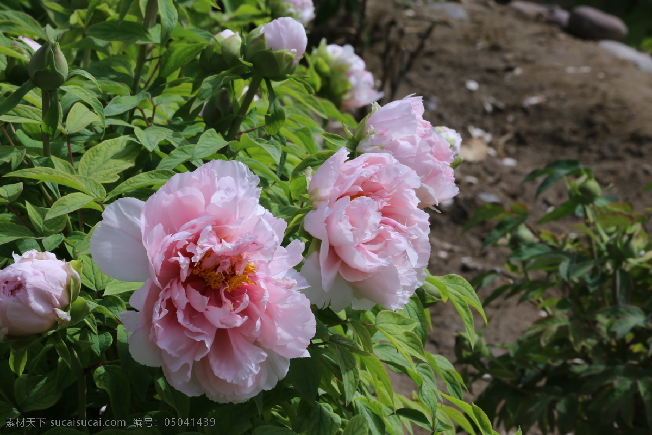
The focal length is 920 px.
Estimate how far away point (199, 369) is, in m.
0.635
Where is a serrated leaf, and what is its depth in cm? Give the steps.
Location: (141, 181)
Edge pixels: (106, 197), (173, 171)
Span in the image = √((173 − 106)² + (197 − 171)²) = 72 px
Actual span ≈ 5.7 cm
Distance from the camera = focal length × actual span ÷ span in the image = 920 × 5.7 ÷ 72 = 72.8 cm
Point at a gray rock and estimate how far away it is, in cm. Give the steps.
Location: (595, 24)
Edge pixels: (568, 18), (626, 31)
Span in the image = √((626 − 568)² + (31 − 18)²) = 59 px
Actual span ≈ 22.8 cm
Distance from the camera = focal length × actual span ÷ span in the image = 920 × 22.8 ÷ 59 = 355.5 cm
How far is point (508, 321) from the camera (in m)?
1.972
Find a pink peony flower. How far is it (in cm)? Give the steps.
Location: (208, 284)
Edge pixels: (161, 188), (261, 389)
Span in the image = √((261 − 161)² + (389 − 188)²) = 225 px
Actual span ≈ 15.4 cm
Distance from the camera = focal length × actual span ÷ span in the image = 920 × 15.4 ÷ 225 = 63.0 cm
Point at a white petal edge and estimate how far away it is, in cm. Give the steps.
Location: (121, 242)
Edge pixels: (119, 199), (123, 280)
Span in the image = √((123 − 119)² + (280 − 199)²) = 81 px
Actual span ≈ 5.5 cm
Distance from the camera = focal length × actual span ÷ span in the image = 920 × 5.5 ÷ 81 = 62.5 cm
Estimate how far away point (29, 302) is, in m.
0.617
